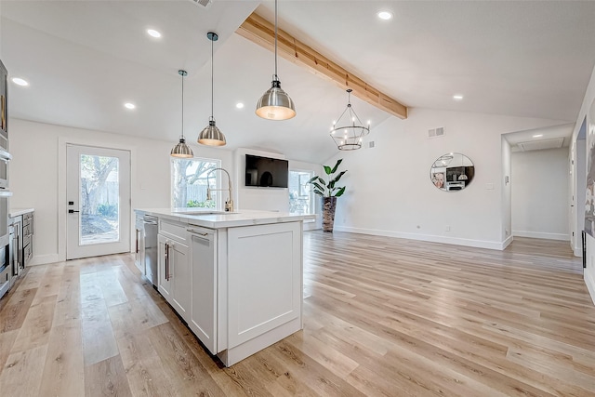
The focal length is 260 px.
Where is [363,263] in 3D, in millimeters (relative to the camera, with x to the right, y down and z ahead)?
(1061, 1053, 4145)

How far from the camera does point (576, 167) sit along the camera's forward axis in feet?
14.4

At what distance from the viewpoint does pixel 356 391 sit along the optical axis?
1.44 m

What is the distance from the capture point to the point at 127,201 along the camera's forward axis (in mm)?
4977

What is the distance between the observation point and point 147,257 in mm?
3061

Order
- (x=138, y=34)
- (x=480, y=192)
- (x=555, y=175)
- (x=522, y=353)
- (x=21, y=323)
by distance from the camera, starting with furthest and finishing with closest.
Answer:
(x=555, y=175) > (x=480, y=192) > (x=138, y=34) > (x=21, y=323) > (x=522, y=353)

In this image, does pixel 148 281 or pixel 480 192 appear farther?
pixel 480 192

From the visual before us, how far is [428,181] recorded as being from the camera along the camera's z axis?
6.20 meters

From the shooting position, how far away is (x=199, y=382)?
151 centimetres

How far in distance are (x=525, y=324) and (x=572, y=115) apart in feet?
13.0

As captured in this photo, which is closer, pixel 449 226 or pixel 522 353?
pixel 522 353

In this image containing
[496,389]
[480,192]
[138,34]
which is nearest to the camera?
[496,389]

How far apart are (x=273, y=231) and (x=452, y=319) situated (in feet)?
5.91

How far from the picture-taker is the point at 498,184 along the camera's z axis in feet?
17.1

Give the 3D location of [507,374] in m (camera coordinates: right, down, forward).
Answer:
(1.28, 1.08, 1.57)

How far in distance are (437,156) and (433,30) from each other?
13.0 feet

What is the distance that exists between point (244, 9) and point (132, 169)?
4.04m

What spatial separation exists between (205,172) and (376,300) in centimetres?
488

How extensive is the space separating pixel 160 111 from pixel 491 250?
6848 mm

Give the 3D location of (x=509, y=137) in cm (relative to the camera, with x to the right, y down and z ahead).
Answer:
(441, -128, 534)

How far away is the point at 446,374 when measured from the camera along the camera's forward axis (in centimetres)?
157

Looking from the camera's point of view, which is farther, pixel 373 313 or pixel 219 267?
pixel 373 313

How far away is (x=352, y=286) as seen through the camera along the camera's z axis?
3.09 metres
